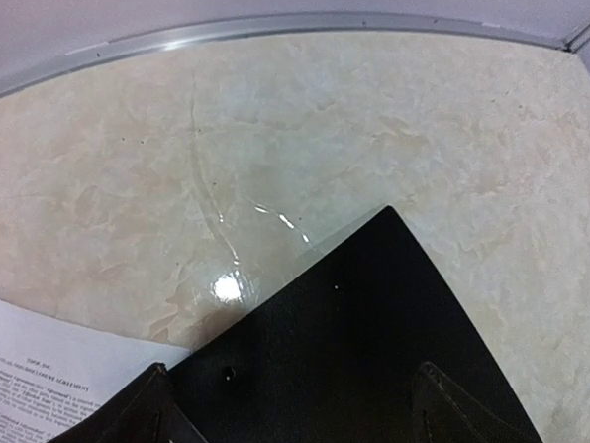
Tell me the distance from the viewpoint to the point at (141, 12).

23.6cm

Tell me the distance from the viewpoint to the point at (401, 86).

28.6cm

Tell me the distance from the viewpoint to the point at (70, 28).

21.7cm

Tell me the distance from the viewpoint to the point at (239, 149).

23.7cm

Tell me the distance from the viewpoint to the point at (441, 257).

24.7cm

Tell me the distance from the viewpoint to the point at (227, 304).

20.8cm

how far between the point at (216, 440) and the point at (441, 257)

20.6cm

how far away is the point at (216, 440) from the camera in this shot

16.6cm

